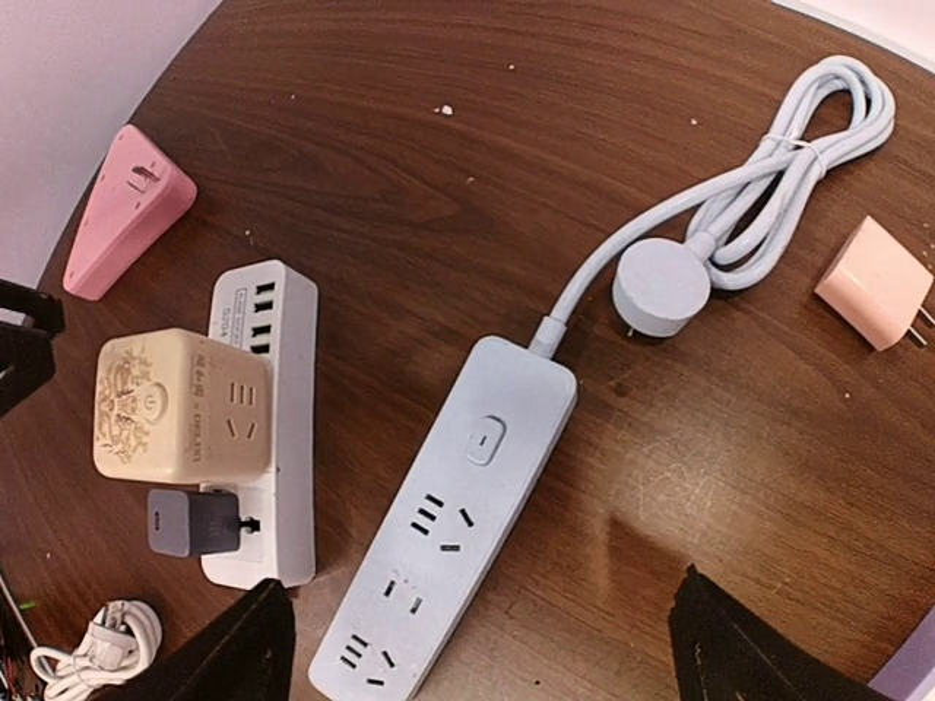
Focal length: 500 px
1. To put a marker next to the white adapter at [465, 489] on the side nearest the small pink charger at [140, 193], should it go on the left or right of the white adapter at [465, 489] in the photo?
A: right
B: left
B: left
2. If this photo were rotated 180 degrees, which would then sit nearer the bottom edge, the small pink charger at [140, 193] or the white adapter at [465, 489]?
A: the small pink charger
B: the white adapter
A: the small pink charger
3. Starting at the plug at [183, 400] in the picture, which direction, left or right, leads horizontally to the white adapter at [465, 489]?
A: left
B: right
B: right
4. Ranking the objects by how close they appear to the image's bottom edge, closest first, does the small pink charger at [140, 193] rank above the white adapter at [465, 489]?
A: no
B: yes
A: no
5. Under the convention that brightness falls off with distance from the lens in a depth image, which object shows up more dimly, the small pink charger at [140, 193] or the plug at [183, 400]?
A: the plug
B: the small pink charger
B: the small pink charger
